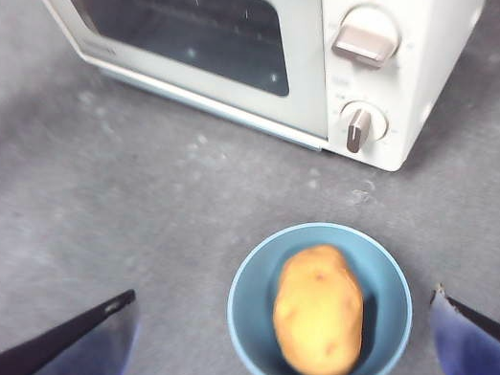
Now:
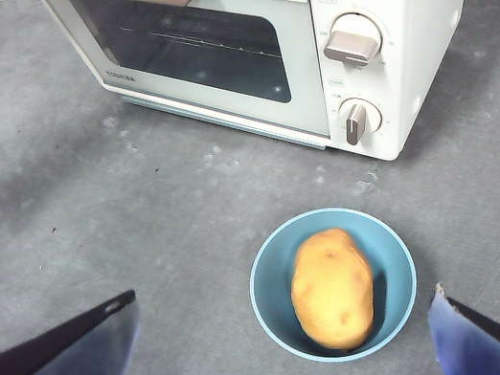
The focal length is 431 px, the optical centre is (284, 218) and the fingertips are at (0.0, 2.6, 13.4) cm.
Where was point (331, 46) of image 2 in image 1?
[341, 43]
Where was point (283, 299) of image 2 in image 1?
[263, 319]
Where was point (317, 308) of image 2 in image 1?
[300, 335]
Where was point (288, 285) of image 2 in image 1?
[270, 304]
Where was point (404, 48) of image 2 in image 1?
[423, 53]
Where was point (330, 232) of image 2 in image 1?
[322, 250]
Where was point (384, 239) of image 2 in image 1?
[379, 262]
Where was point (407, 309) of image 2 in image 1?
[399, 345]
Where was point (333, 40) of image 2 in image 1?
[344, 36]
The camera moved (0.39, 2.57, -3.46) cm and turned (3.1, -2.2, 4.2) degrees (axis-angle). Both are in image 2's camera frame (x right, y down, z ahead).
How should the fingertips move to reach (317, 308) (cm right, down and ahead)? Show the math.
Match in image 1: (300, 335)
Lens distortion: small
Corrected for the turn = (300, 335) rotated by (-3.1, 2.2, -4.2) degrees = (327, 359)
Parallax in y = 359 − 308 = 51 px
Pixels from centre = 359 − 218 = 141 px
Depth = (focal length × move down − pixels from centre × move ahead) / parallax = (431 × 2.57 − 141 × (-3.46)) / 51 = (1107.67 − (-487.86)) / 51 = 1595.53 / 51 = 31.3 cm
Right of the camera = (x − centre x) × depth / focal length = (317 − 284) × 31.3 / 431 = 2.4 cm
Down from the camera = (y − centre y) × depth / focal length = (308 − 218) × 31.3 / 431 = 6.5 cm
Offset = (right, down, depth) − fingertips = (2.4, 6.5, 31.3) − (0.0, 2.6, 13.4) = (2.4, 3.9, 17.9) cm
Between the fingers? no
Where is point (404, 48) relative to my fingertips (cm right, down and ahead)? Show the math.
Match in image 1: (423, 53)
Lens distortion: small
Corrected for the turn = (423, 53) rotated by (-3.1, 2.2, -4.2) degrees = (427, 67)
Parallax in x = 427 − 404 = 23 px
Pixels from centre = 427 − 284 = 143 px
Depth = (focal length × move right − pixels from centre × move ahead) / parallax = (431 × 0.39 − 143 × (-3.46)) / 23 = (168.09 − (-494.78)) / 23 = 662.87 / 23 = 28.8 cm
Right of the camera = (x − centre x) × depth / focal length = (404 − 284) × 28.8 / 431 = 8.0 cm
Down from the camera = (y − centre y) × depth / focal length = (48 − 218) × 28.8 / 431 = -11.4 cm
Offset = (right, down, depth) − fingertips = (8.0, -11.4, 28.8) − (0.0, 2.6, 13.4) = (8.0, -14.0, 15.4) cm
Between the fingers? no
